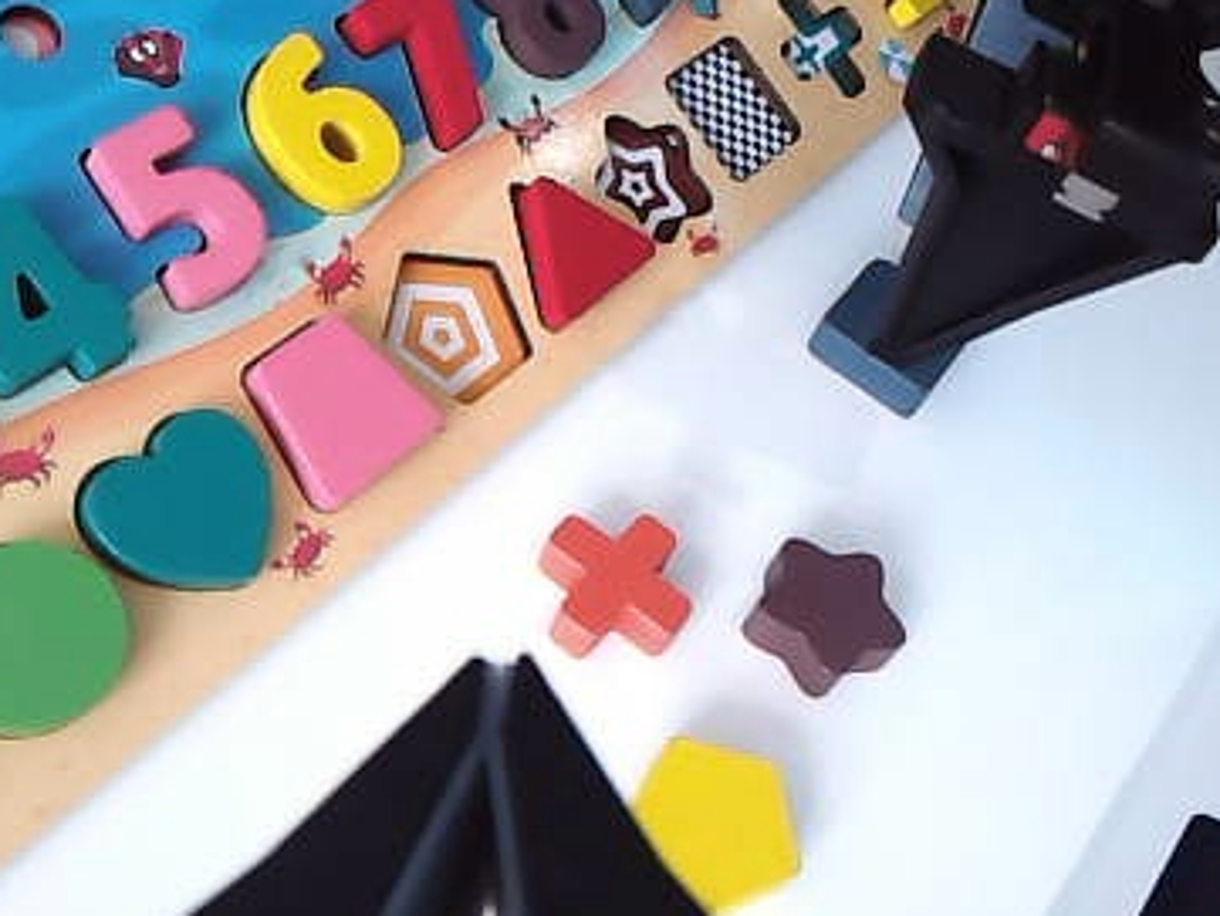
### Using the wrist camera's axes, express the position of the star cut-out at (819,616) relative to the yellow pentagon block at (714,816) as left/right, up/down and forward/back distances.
right by 2.7 cm / up by 4.3 cm / forward by 2.2 cm

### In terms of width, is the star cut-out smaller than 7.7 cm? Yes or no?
yes

